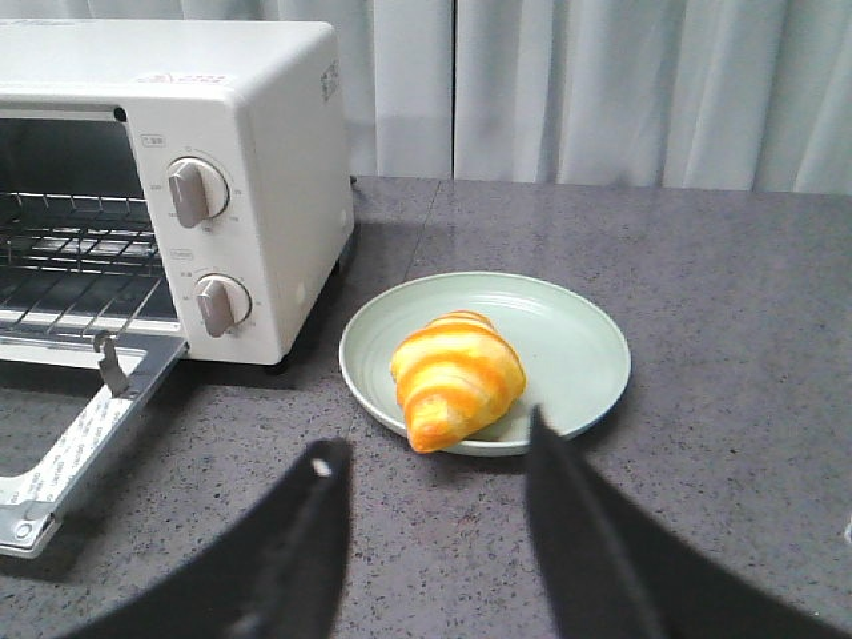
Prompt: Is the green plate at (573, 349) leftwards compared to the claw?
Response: no

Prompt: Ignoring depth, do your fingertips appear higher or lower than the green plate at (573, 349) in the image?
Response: lower

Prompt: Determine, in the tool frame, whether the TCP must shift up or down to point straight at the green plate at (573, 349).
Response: down

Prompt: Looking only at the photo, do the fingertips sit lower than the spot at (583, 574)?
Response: no

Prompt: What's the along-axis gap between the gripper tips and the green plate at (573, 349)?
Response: 13.2 in

